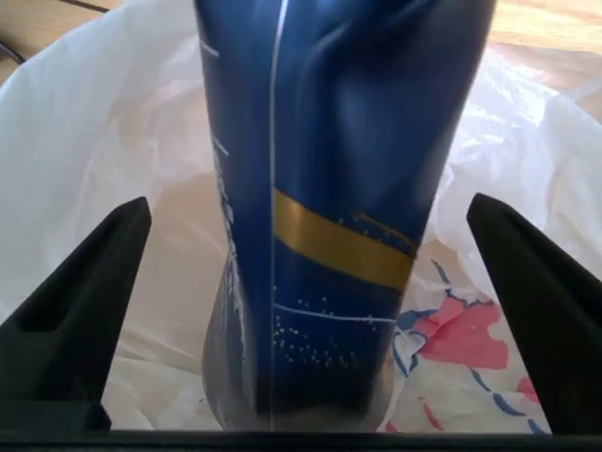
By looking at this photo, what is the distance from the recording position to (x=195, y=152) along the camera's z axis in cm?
17.5

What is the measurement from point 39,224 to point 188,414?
8.0 centimetres

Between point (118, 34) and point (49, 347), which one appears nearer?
point (49, 347)

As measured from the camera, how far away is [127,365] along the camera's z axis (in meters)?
0.145

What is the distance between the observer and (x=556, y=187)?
173 millimetres

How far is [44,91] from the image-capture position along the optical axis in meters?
0.096

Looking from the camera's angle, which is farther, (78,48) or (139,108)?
(139,108)

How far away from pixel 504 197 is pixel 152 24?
0.494 ft

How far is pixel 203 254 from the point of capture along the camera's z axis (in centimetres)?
18.5

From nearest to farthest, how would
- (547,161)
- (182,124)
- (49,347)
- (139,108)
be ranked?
1. (49,347)
2. (139,108)
3. (182,124)
4. (547,161)

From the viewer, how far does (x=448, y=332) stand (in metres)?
0.172

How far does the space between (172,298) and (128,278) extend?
0.072 meters

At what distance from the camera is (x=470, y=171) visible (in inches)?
7.26

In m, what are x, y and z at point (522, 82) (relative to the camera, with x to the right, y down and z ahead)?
(0.095, -0.062, 0.182)

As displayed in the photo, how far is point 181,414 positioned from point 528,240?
119 mm

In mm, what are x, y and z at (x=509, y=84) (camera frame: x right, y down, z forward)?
(89, -61, 182)

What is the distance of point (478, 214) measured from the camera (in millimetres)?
119

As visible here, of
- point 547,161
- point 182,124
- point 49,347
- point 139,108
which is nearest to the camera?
point 49,347

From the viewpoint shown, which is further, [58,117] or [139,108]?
[139,108]

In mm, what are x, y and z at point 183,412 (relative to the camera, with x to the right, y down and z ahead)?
(-40, 64, 139)

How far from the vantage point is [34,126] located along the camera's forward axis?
0.095m

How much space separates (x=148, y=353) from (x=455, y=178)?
0.481ft

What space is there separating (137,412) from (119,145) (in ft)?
0.290
